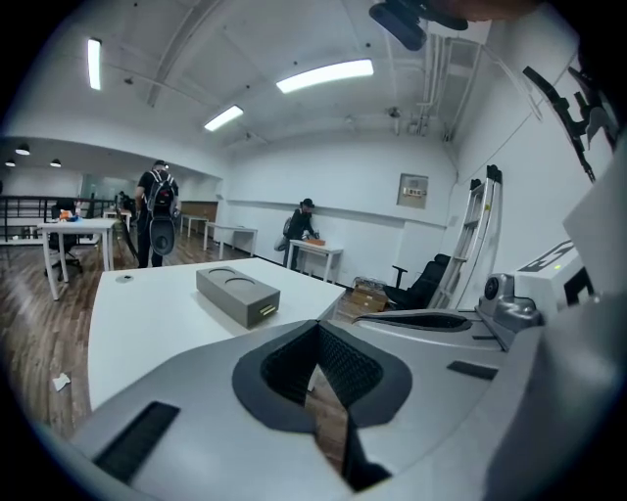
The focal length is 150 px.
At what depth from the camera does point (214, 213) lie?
4293 mm

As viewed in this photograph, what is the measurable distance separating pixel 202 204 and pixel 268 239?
3525 millimetres

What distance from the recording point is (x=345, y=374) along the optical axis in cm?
7.0

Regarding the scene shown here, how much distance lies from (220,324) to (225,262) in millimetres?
491

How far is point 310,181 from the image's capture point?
9.195 feet

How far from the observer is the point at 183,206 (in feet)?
16.593

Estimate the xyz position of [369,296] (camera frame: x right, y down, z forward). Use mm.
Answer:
(838, 765, 2167)

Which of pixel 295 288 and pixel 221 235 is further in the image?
pixel 221 235

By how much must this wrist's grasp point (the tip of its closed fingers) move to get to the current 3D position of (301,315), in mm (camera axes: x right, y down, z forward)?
(-49, 137, 283)

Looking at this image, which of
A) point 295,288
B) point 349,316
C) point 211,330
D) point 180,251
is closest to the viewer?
point 211,330

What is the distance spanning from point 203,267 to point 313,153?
118.49 inches

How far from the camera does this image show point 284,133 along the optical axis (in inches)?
110.92

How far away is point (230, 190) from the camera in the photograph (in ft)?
12.832

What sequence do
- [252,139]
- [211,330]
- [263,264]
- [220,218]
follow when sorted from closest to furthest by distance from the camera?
1. [211,330]
2. [263,264]
3. [252,139]
4. [220,218]

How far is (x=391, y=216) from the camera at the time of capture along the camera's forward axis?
2.219 m

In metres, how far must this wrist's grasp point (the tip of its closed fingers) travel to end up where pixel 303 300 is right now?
0.398

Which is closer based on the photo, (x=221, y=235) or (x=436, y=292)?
(x=436, y=292)

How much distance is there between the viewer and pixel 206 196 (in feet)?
13.916

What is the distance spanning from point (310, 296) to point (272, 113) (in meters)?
3.572

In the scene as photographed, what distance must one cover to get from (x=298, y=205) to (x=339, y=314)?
87.54 inches

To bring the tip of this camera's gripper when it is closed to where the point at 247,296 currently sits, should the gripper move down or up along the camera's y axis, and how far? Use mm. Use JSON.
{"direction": "down", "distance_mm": 56}

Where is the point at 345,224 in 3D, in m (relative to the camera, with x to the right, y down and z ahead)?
(0.535, -0.426, 2.643)

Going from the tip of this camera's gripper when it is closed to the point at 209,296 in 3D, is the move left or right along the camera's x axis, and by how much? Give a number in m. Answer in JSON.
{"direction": "left", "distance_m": 0.297}

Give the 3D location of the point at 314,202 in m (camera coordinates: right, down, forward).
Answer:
(-0.017, -0.888, 2.787)

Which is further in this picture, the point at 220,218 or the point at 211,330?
the point at 220,218

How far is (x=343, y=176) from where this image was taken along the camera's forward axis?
251.2 centimetres

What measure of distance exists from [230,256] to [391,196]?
3520 millimetres
